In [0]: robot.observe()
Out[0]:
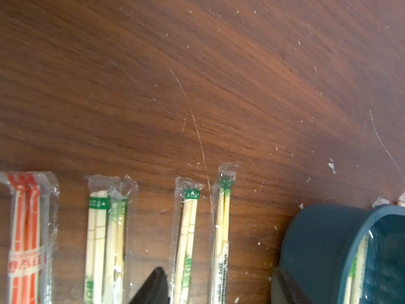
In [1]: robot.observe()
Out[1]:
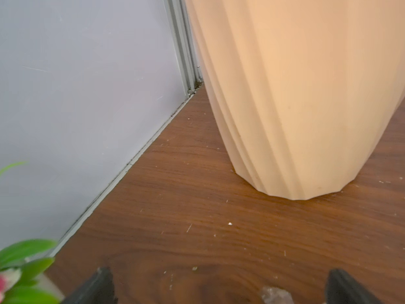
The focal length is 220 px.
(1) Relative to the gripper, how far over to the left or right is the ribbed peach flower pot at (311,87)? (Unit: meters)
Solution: Right: 0.062 meters
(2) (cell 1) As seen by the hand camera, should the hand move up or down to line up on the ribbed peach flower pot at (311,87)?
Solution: Up
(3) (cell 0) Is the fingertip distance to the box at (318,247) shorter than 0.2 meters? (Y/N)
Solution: Y
